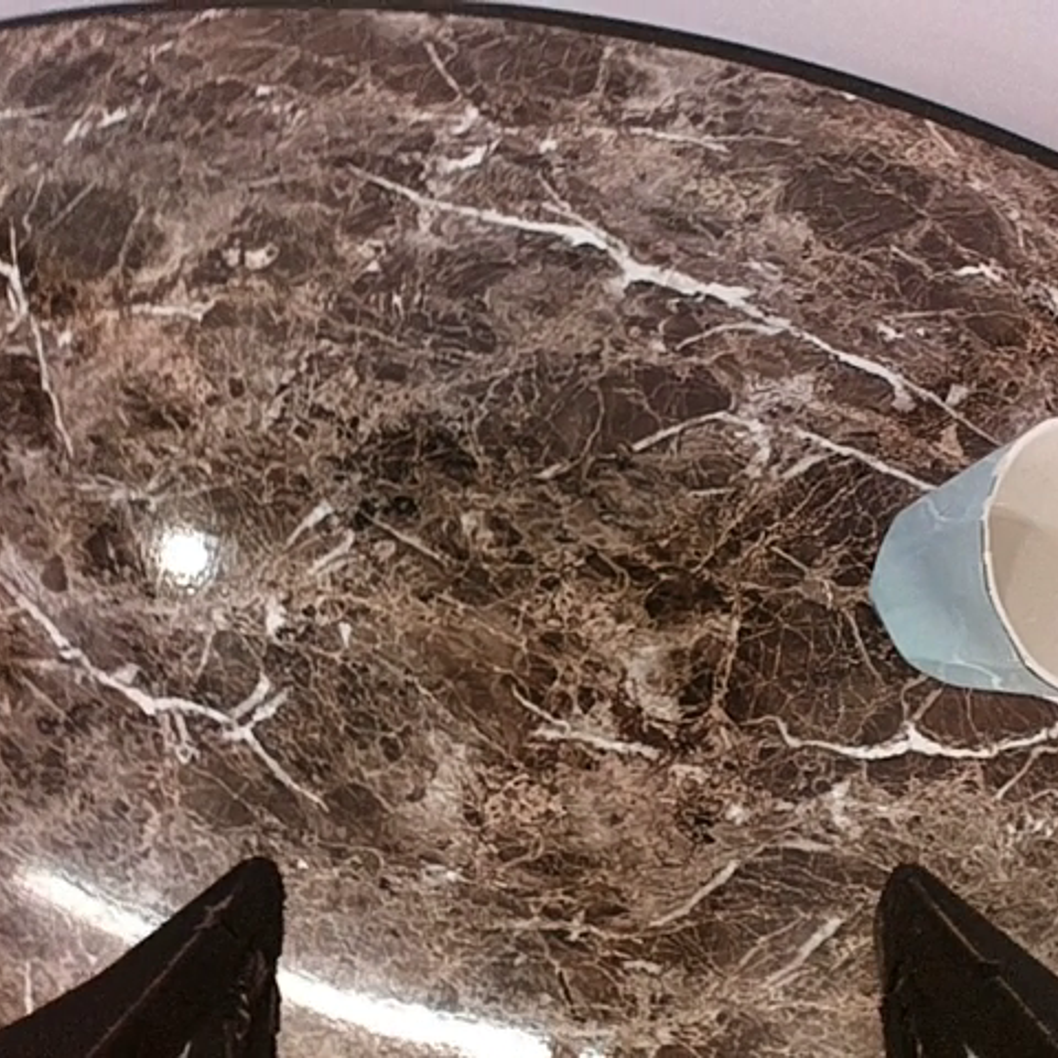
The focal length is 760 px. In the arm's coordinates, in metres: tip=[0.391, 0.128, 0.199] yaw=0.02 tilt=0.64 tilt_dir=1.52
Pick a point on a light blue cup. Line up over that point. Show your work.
Light blue cup: pixel (1032, 578)
Spot straight below the gripper: (561, 762)
Error right in the image ≈ 0.184 m
Error up in the image ≈ 0.062 m
Image right, in the arm's axes = (cos(yaw), sin(yaw)) = (cos(0.02), sin(0.02)) = (1.000, 0.020)
Image up, in the arm's axes = (-sin(yaw), cos(yaw)) = (-0.020, 1.000)
Move = error right · image right + error up · image up = 0.184 · (1.000, 0.020) + 0.062 · (-0.020, 1.000) = (0.183, 0.066) m
Goal = tip + move = (0.391, 0.128) + (0.183, 0.066) = (0.574, 0.194) m
Length of the move = √(0.183² + 0.066²) = 0.195 m
Lined up before the move (within 0.02 m)? 0.195 ≥ 0.02, so no
